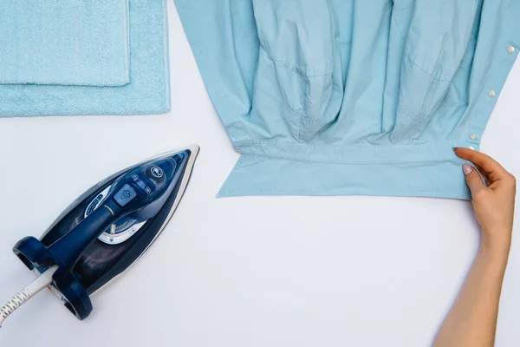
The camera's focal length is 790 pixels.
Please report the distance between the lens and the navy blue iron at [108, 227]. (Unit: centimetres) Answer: ~110.3 cm
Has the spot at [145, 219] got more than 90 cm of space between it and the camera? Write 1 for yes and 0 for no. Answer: 1
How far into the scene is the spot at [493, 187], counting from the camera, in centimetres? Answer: ~115.3 cm
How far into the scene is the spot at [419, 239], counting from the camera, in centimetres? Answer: ~119.0 cm
